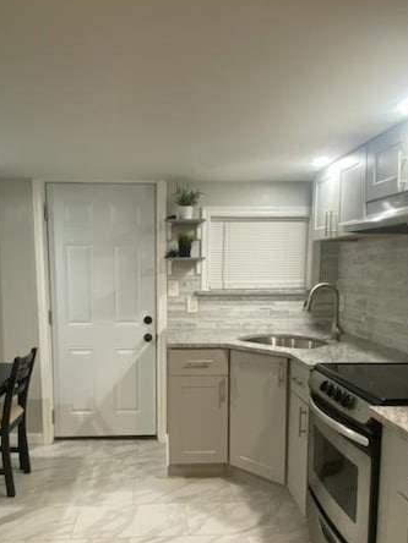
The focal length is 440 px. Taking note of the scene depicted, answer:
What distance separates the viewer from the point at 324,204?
10.0ft

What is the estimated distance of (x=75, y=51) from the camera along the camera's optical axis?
135 cm

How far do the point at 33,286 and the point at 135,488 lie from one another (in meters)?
1.67

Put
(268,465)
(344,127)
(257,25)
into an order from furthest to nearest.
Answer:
(268,465), (344,127), (257,25)

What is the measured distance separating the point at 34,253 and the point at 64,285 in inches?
12.8

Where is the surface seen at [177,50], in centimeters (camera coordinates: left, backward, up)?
(9, -136, 64)

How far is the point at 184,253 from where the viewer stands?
128 inches

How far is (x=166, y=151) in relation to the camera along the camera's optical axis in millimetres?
2541

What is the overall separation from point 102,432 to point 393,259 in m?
2.46

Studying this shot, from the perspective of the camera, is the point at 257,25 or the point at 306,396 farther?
the point at 306,396

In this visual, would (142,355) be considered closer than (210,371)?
No

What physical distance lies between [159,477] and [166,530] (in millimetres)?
595

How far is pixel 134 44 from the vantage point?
4.32 feet

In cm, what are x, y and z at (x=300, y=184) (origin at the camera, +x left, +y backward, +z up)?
(-72, -347, 64)

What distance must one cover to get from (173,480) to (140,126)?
2162 mm

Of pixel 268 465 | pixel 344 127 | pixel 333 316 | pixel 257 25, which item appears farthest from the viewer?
pixel 333 316

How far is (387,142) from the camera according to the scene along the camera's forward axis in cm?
220

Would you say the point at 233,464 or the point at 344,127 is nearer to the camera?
the point at 344,127

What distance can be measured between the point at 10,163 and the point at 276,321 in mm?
2182

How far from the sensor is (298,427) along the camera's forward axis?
2.39 metres

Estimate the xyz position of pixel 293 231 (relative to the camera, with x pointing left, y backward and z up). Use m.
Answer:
(-0.67, -3.46, 0.28)

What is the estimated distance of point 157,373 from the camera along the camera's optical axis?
135 inches

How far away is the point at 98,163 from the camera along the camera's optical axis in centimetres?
285
